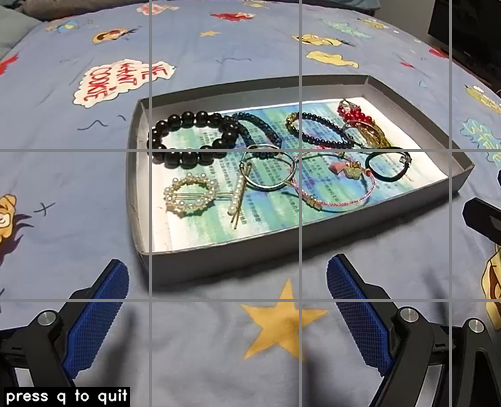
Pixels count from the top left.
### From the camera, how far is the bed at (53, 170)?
It's roughly 209 millimeters from the lens.

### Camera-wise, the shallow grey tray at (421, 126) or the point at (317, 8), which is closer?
It looks like the shallow grey tray at (421, 126) is nearer.

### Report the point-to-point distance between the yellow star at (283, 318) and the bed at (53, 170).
239 millimeters or so.

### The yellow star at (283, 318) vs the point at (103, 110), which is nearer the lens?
Pretty sure it's the yellow star at (283, 318).

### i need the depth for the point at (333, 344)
Roughly 143 millimeters.

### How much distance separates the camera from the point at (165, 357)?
128 millimeters.

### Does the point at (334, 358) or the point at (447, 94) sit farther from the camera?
Looks like the point at (447, 94).

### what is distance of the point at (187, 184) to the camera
The depth is 209 millimeters.

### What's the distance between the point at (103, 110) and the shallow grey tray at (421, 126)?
~374 millimeters

